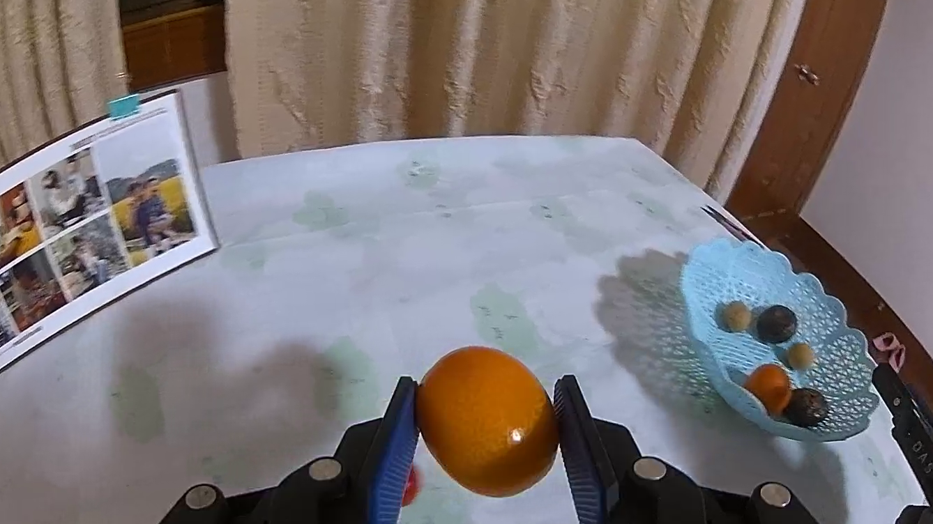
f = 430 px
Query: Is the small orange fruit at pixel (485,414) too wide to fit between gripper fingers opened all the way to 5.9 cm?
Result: no
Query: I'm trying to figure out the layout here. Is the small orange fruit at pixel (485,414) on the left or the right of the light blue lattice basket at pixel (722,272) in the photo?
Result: left
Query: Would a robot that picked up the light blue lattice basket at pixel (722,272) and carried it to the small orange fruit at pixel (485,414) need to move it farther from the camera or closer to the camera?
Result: closer
